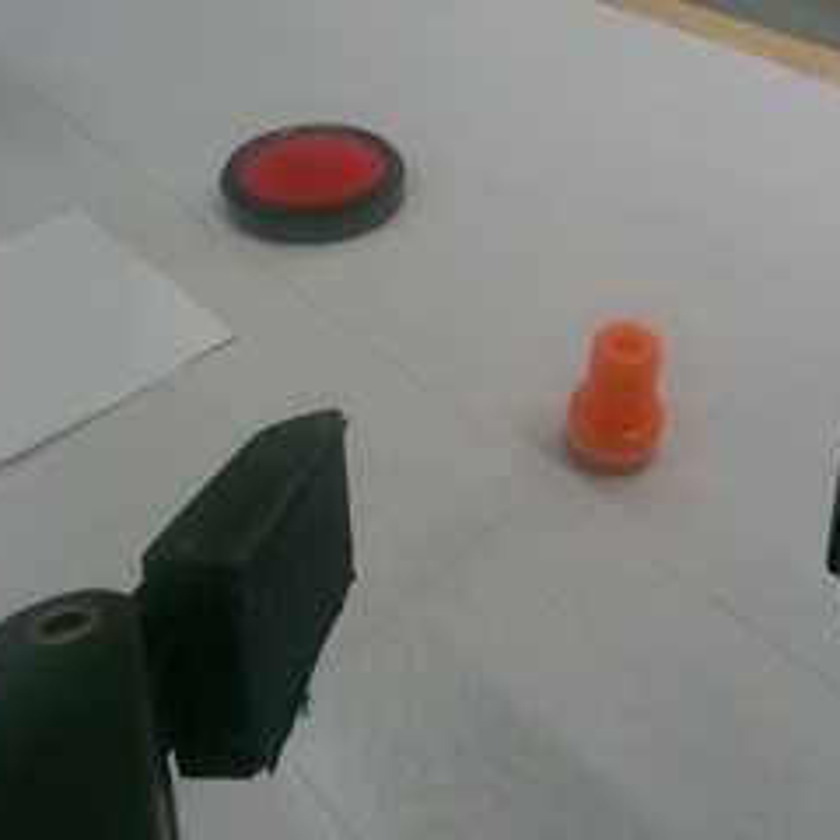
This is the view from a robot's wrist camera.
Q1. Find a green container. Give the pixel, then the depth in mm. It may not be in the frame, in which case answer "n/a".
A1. n/a

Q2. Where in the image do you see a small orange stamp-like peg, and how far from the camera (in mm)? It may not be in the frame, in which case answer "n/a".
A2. x=617, y=400, 195 mm

